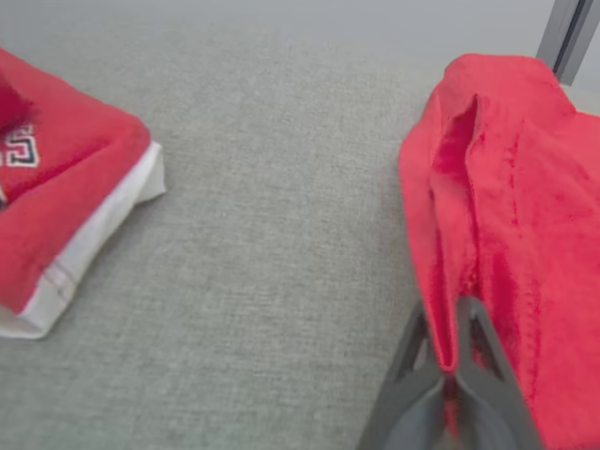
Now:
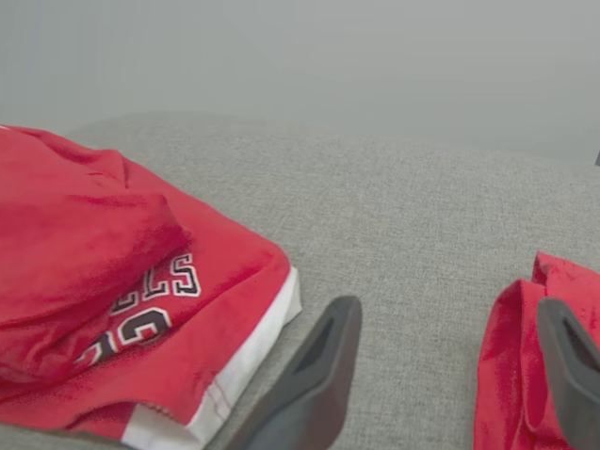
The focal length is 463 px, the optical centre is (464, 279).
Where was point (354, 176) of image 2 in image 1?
[247, 63]
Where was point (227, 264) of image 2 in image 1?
[74, 135]
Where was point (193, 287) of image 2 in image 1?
[30, 158]
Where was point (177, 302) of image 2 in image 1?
[10, 173]
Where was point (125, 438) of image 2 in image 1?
out of view
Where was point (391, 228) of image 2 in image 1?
[284, 115]
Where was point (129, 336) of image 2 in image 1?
out of view
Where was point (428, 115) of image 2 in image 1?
[350, 22]
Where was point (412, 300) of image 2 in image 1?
[300, 186]
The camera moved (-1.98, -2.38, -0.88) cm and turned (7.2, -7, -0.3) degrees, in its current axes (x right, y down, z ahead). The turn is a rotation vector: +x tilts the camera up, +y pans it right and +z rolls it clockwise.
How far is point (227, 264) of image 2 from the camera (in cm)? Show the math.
Match in image 1: (74, 135)
Lens distortion: too large to triangulate
Estimated depth ≈ 18.3 cm
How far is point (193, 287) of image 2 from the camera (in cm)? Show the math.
Match in image 1: (30, 158)
Lens distortion: too large to triangulate
Estimated depth ≈ 17.3 cm
